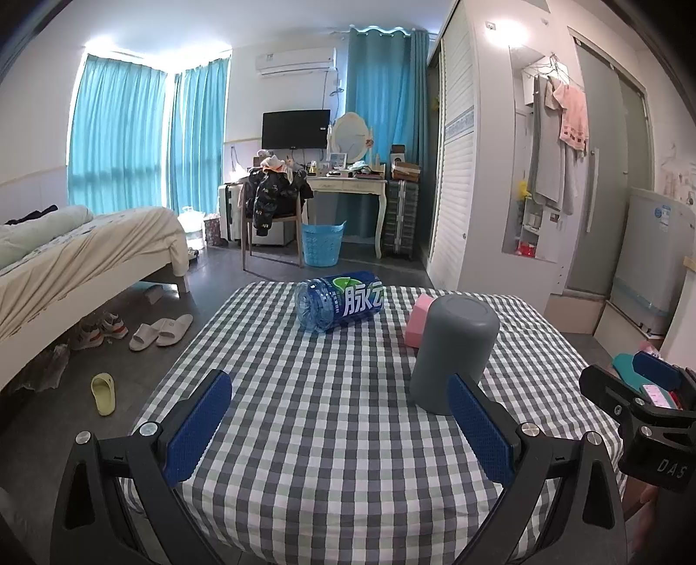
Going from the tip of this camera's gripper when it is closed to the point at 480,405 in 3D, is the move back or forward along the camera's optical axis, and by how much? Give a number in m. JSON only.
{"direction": "back", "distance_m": 0.052}

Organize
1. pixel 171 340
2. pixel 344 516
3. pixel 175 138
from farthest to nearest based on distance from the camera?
pixel 175 138
pixel 171 340
pixel 344 516

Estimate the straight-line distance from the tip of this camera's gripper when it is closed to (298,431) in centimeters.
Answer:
12.0

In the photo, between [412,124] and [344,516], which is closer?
[344,516]

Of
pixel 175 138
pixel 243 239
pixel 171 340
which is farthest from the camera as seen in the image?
pixel 175 138

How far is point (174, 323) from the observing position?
1.192 m

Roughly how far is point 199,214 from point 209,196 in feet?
1.812

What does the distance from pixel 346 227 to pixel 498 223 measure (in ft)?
6.000

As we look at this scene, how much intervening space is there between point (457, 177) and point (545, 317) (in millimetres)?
998

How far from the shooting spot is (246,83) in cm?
221.2

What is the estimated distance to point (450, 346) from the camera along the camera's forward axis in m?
0.207

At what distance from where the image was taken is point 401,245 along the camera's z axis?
2362mm

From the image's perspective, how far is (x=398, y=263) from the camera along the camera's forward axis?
229.9cm

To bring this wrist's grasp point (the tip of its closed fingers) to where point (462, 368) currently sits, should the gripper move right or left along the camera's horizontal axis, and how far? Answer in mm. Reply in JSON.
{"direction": "right", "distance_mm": 107}

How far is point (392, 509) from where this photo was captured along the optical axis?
146 millimetres

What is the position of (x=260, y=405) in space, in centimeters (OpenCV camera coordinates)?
(-7.5, 10.3, 23.5)

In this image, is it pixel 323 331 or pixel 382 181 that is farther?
pixel 382 181

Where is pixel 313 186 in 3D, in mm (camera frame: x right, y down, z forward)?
(-220, -995, 2228)

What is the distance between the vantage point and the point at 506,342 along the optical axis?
1.131 feet

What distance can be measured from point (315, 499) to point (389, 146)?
279.2 centimetres

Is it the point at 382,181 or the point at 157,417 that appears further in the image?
the point at 382,181

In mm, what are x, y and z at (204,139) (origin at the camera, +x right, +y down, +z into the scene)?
(-1691, -2009, 2637)

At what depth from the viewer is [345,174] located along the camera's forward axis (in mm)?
2240

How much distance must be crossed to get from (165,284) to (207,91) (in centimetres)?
267.2

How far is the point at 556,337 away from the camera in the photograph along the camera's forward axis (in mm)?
349

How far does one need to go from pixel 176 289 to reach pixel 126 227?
2.251ft

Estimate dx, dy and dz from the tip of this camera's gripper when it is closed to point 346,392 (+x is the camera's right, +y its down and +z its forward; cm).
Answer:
(0.8, 6.1, 12.9)
